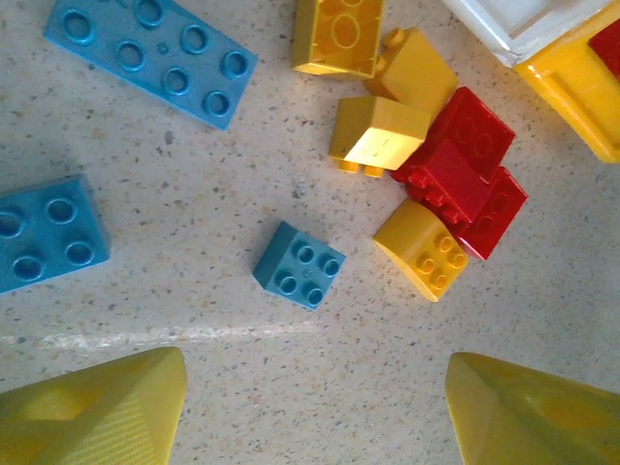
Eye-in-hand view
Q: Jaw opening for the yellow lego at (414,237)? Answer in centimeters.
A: The yellow lego at (414,237): about 3.3 cm.
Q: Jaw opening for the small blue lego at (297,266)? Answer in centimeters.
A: The small blue lego at (297,266): about 3.5 cm.
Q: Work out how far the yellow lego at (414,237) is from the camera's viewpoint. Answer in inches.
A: About 8.1 in from the camera.
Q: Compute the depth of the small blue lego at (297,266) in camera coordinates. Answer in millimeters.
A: It's 177 mm away.
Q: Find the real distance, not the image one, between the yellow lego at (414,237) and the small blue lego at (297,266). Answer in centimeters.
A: roughly 7.0 cm
